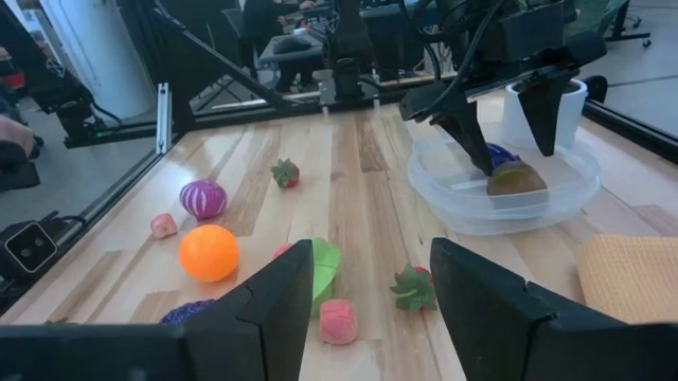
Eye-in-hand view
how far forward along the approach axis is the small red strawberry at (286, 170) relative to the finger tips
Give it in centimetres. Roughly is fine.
~34 centimetres
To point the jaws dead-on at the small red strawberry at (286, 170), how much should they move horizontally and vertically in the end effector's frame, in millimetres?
left: 83 millimetres / down: 78 millimetres
